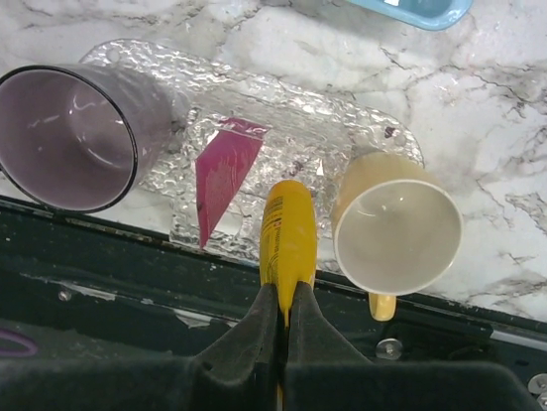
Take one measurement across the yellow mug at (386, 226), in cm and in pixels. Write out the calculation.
True size: about 7.8 cm
Edge pixels: (340, 266), (437, 183)
Apparent size = sqrt((437 - 340)^2 + (266 - 183)^2) = 128 px
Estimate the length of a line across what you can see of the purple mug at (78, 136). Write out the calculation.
True size: about 8.8 cm
Edge pixels: (78, 65), (78, 210)
Apparent size = 210 - 65 = 145 px
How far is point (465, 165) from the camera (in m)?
0.327
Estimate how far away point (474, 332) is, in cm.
40.6
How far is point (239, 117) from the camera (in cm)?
30.7
